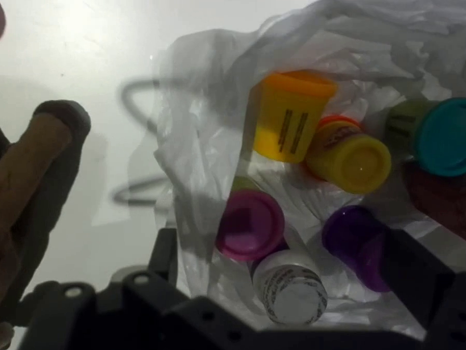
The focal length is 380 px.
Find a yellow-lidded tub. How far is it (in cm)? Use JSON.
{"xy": [298, 91], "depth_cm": 23.5}
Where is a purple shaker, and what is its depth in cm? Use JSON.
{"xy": [354, 232], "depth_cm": 28.9}
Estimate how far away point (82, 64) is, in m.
0.264
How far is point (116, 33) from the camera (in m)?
0.259
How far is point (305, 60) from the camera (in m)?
0.235
